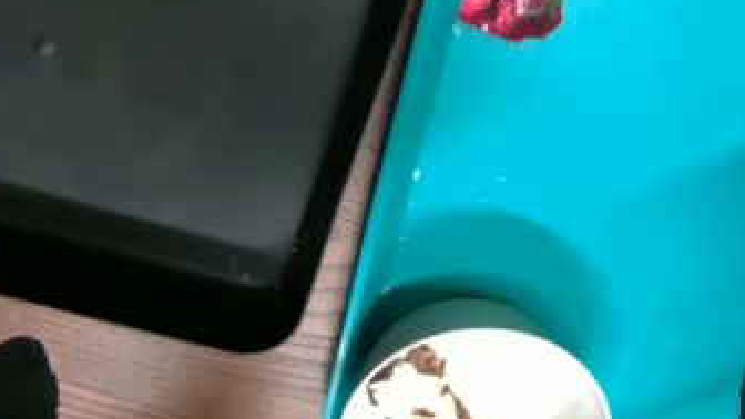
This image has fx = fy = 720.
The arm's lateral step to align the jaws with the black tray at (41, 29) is 148 mm to the left.
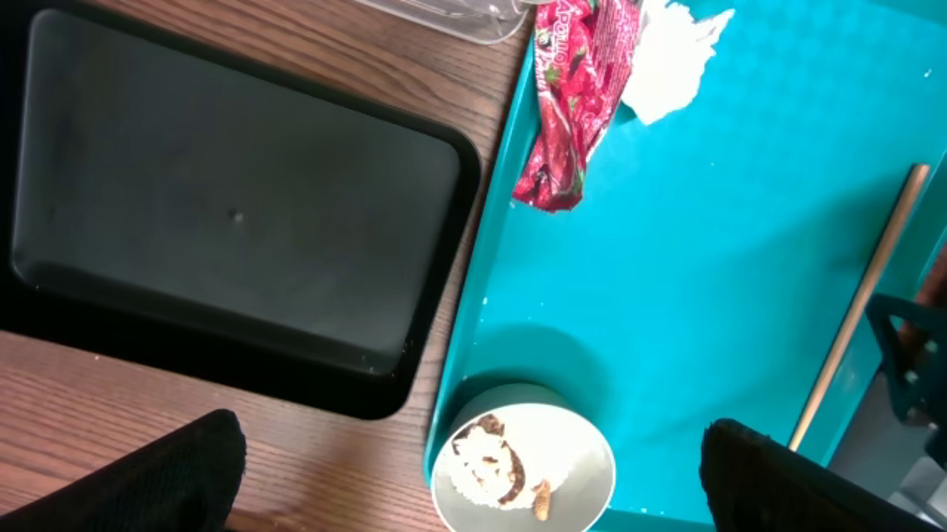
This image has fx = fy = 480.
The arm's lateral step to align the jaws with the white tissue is 107 mm to the right.
